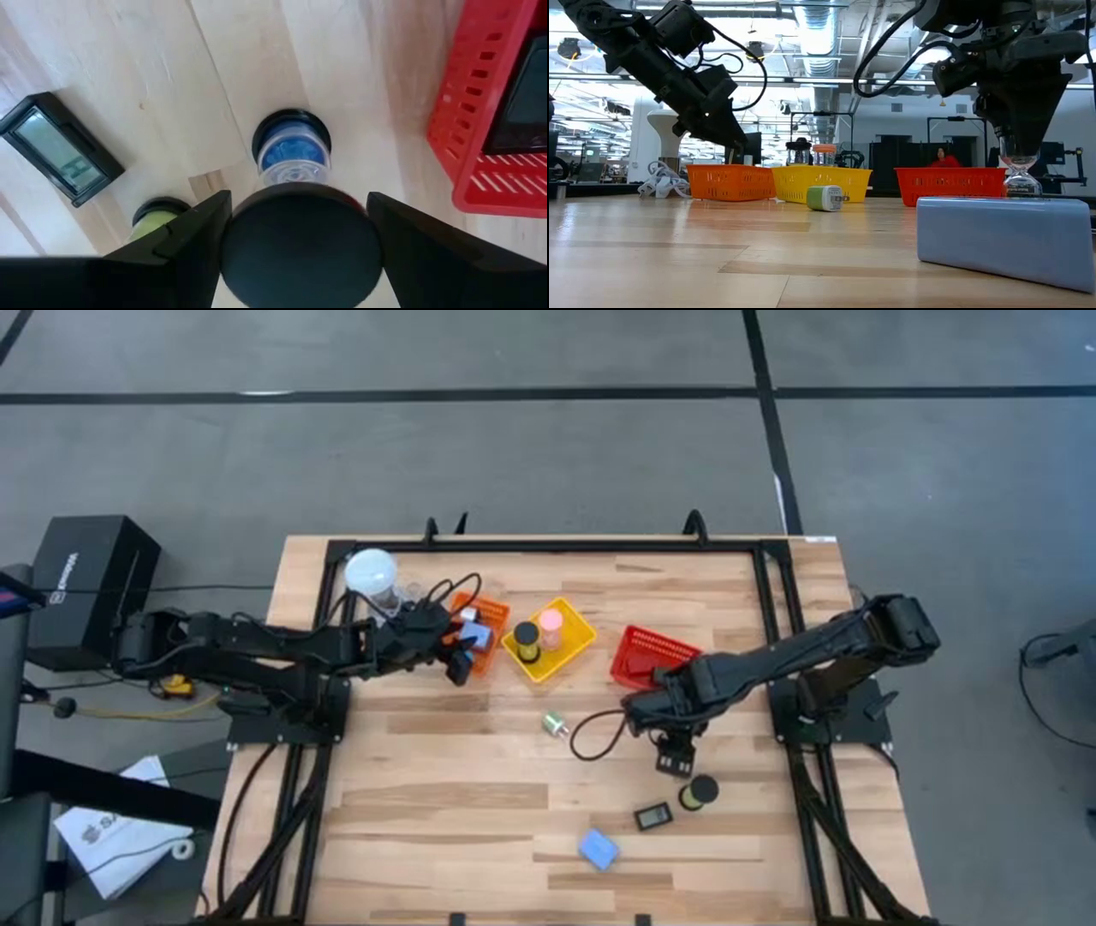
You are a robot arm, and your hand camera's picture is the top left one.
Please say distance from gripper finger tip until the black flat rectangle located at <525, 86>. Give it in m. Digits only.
0.116
